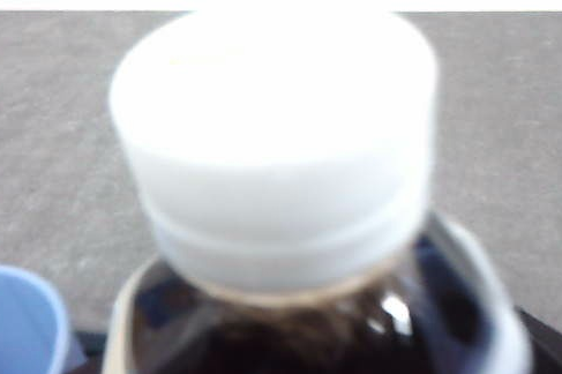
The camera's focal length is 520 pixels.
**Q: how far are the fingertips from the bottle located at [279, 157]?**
1.7 inches

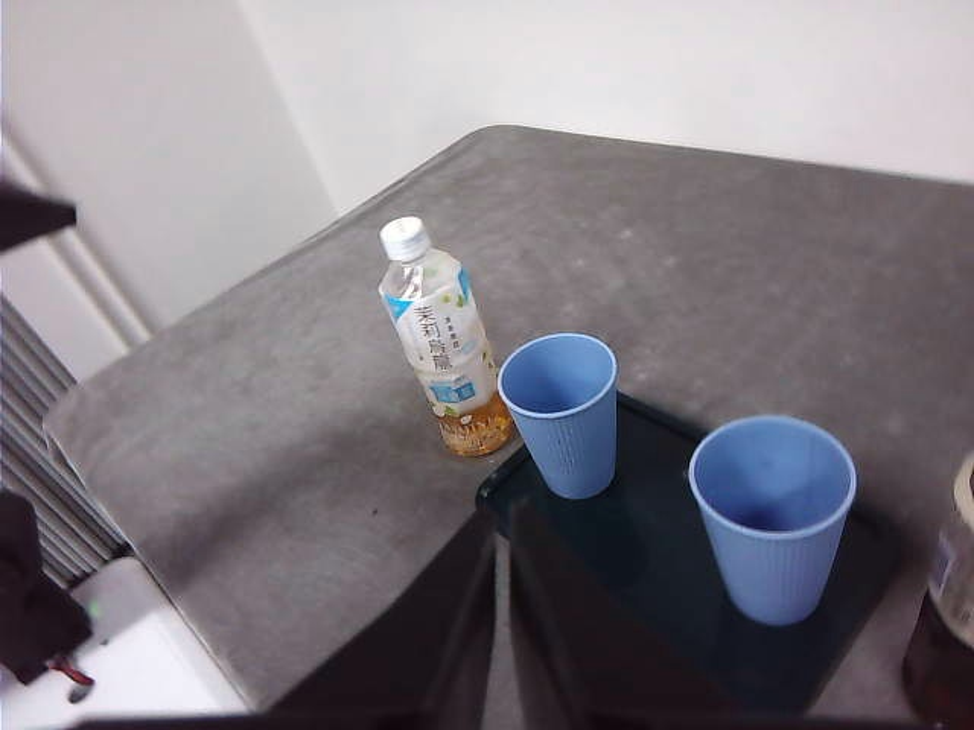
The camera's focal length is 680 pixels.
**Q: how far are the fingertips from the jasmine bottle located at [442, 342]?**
15.0 inches

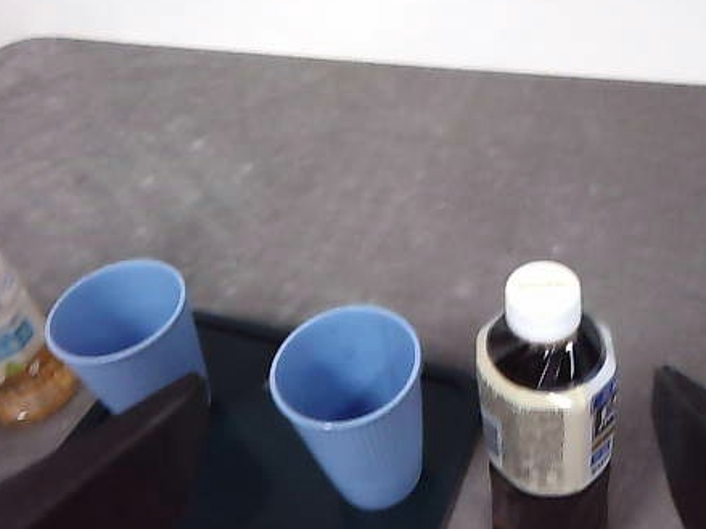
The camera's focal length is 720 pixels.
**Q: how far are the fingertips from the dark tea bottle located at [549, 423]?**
7.6 inches

